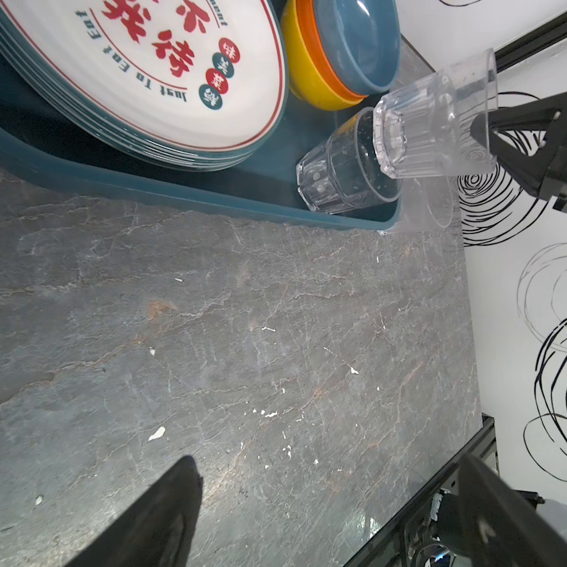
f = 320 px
Sideways, where's the plastic bin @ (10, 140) compared to the fingertips?
left: 13.0 cm
Sideways, where's the orange bowl @ (306, 36) compared to the fingertips?
left: 1.6 cm
Going 50 cm along the direction the fingers point: short of the orange bowl @ (306, 36) still? Write 1 for yes and 0 for no.
0
How far do you have to raise or lower the gripper, in its own frame, to point straight at the plastic bin?
up: 8.1 cm
